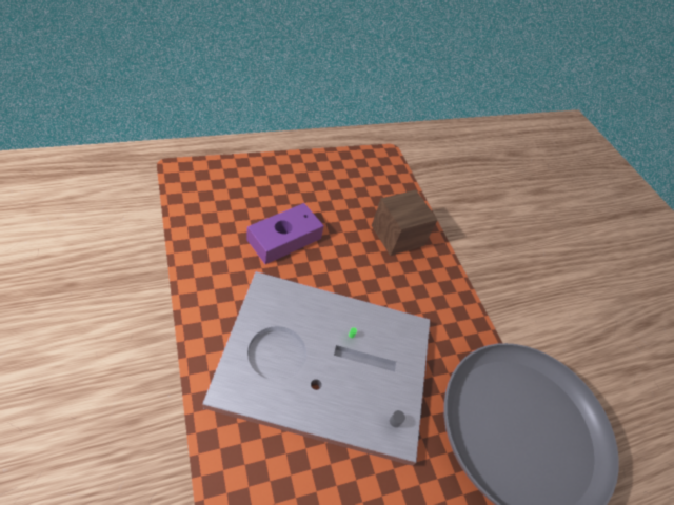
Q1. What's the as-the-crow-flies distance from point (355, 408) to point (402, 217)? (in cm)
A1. 18.3

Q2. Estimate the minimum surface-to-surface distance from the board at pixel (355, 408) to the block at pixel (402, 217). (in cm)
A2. 6.7

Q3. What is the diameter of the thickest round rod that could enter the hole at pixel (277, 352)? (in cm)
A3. 4.7

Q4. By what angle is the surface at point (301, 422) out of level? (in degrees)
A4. 0

